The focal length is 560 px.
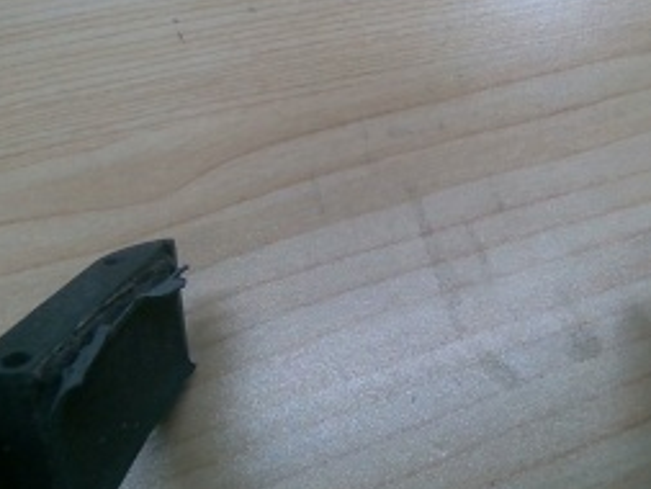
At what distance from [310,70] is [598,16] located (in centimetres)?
7.5

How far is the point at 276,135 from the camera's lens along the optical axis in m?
0.13

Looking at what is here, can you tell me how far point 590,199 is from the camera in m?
0.12

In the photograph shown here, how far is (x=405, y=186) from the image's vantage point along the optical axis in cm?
12.0

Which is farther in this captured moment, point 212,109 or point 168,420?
point 212,109

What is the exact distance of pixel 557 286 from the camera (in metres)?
0.11

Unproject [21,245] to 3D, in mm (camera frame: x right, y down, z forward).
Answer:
(-63, 0, 122)

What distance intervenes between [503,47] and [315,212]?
0.210ft

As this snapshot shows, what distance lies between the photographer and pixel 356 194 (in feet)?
0.40

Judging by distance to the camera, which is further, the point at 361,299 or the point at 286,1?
the point at 286,1

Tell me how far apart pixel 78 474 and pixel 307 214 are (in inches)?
2.63

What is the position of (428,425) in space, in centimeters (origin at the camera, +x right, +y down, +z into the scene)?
(1.9, 3.3, 10.0)

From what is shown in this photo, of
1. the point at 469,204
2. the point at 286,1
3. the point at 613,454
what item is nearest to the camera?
the point at 613,454

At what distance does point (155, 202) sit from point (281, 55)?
0.05m

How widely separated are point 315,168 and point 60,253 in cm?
5.6

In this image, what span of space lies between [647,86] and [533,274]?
0.06m

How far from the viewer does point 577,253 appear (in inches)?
4.36

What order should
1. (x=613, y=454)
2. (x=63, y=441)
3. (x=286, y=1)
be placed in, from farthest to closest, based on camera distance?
(x=286, y=1) → (x=613, y=454) → (x=63, y=441)

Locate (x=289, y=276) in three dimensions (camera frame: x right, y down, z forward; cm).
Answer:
(-0.7, 0.6, 11.4)

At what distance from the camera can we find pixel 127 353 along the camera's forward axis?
0.248 ft

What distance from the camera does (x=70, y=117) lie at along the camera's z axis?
0.14m

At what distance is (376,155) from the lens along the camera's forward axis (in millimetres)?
124
